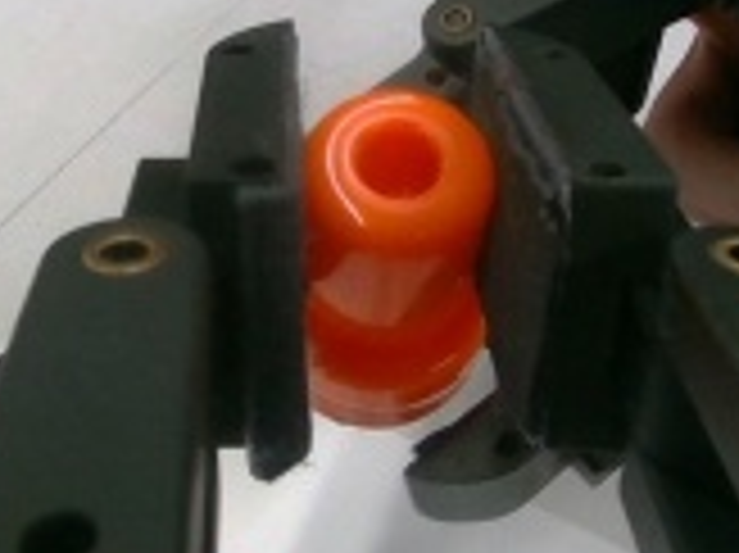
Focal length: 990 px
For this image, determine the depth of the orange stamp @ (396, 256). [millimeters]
97

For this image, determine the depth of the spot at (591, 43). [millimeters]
156

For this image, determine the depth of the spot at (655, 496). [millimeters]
84

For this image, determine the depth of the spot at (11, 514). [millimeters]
54

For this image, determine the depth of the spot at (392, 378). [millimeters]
104

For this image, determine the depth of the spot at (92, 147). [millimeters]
245

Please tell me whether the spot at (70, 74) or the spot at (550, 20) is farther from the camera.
spot at (70, 74)

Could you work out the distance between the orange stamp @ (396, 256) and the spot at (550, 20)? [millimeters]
68

